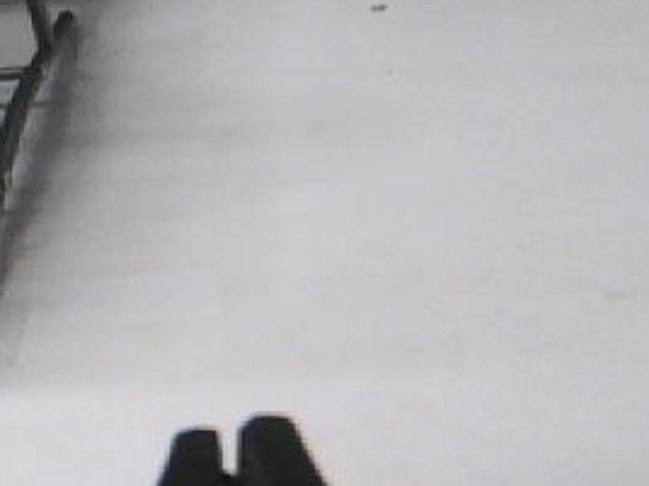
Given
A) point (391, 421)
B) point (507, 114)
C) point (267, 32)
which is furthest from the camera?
point (267, 32)

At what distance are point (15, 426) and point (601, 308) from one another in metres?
0.214

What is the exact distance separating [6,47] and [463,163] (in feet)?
0.834

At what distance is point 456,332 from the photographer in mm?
438

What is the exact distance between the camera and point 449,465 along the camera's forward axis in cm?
38.7

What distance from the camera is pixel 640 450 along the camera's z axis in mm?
390

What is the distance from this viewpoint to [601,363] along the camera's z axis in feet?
1.385

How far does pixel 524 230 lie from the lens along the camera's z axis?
486 millimetres

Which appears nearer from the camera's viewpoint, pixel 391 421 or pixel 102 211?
pixel 391 421

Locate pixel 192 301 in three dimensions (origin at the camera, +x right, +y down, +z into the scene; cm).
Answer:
(-5.1, 2.2, 45.8)

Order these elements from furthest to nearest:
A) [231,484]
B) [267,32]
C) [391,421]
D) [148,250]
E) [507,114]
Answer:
[267,32] → [507,114] → [148,250] → [391,421] → [231,484]

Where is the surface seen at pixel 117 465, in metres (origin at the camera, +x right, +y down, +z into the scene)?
(-0.068, 0.073, 0.391)

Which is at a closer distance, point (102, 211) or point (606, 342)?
point (606, 342)

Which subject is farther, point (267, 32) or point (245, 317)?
point (267, 32)

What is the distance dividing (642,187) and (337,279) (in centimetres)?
13.7

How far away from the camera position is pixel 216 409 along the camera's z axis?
0.411 metres

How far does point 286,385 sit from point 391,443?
0.045m

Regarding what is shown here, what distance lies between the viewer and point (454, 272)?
46.7 centimetres

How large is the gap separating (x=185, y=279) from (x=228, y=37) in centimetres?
21.0

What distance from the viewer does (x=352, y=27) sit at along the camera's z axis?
638mm

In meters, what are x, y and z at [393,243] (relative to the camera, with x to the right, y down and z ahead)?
(0.027, 0.000, 0.483)

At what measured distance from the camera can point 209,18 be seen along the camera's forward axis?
0.658 metres

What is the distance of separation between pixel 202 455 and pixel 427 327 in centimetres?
33.4
